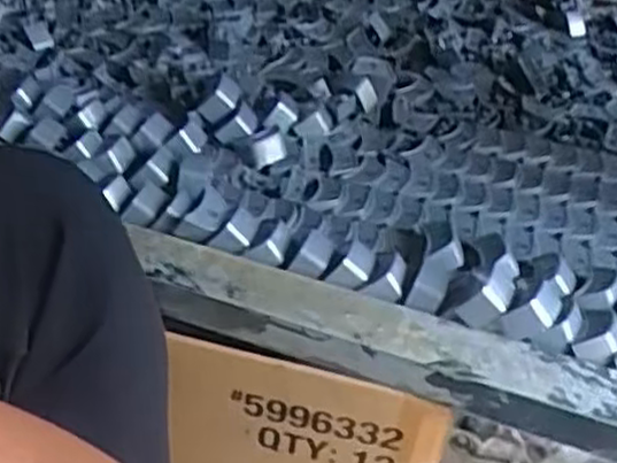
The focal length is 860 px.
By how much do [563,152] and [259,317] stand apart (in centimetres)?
31.2

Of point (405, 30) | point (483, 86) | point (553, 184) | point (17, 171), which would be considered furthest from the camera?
point (405, 30)

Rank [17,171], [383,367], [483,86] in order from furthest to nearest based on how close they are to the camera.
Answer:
[483,86] > [383,367] > [17,171]

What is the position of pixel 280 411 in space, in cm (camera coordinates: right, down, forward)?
(-1.8, 11.5, 54.5)

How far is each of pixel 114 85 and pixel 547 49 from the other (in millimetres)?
399

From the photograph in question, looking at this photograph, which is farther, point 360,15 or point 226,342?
point 360,15

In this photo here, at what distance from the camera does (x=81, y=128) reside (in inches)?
24.49

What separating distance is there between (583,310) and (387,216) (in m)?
0.146

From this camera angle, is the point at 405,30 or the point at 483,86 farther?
the point at 405,30

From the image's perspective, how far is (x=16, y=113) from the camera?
605 mm

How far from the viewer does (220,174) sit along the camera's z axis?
616mm

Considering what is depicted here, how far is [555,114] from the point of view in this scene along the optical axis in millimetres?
738

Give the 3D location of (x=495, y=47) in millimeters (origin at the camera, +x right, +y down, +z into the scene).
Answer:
(173, -171, 816)

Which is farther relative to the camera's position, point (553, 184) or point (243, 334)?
point (553, 184)

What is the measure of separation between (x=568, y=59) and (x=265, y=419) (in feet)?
1.503

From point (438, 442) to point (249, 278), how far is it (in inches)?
6.13

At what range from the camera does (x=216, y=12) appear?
795 mm

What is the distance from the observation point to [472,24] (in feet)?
2.781

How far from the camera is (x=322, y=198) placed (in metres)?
0.618

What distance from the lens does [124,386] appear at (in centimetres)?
33.0

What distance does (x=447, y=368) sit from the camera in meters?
0.491

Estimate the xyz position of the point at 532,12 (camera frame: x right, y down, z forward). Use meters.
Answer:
(0.220, -0.217, 0.872)

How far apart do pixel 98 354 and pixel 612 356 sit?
312 millimetres
